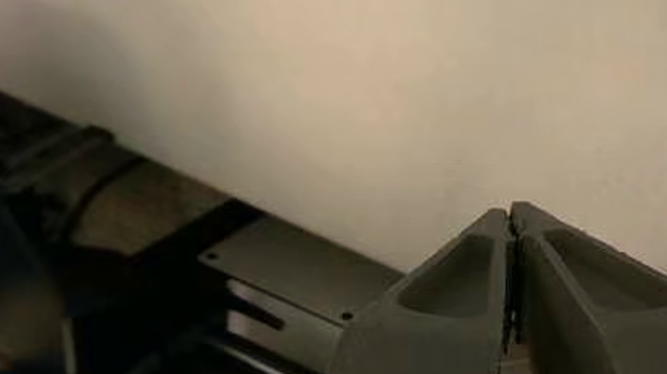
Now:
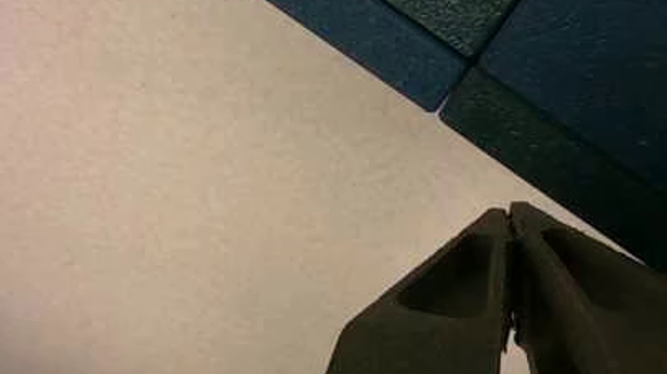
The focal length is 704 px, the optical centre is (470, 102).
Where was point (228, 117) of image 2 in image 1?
out of view
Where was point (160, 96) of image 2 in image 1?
out of view
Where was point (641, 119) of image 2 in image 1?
out of view
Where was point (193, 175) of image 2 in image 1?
out of view
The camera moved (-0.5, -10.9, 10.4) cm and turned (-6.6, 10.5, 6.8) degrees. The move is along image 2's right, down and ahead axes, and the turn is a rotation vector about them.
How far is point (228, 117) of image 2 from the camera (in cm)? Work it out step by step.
In image 1: out of view, so can't triangulate
Depth by eye ≈ 21.9 cm
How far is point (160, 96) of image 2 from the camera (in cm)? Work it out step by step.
In image 1: out of view, so can't triangulate
Depth by eye ≈ 22.2 cm
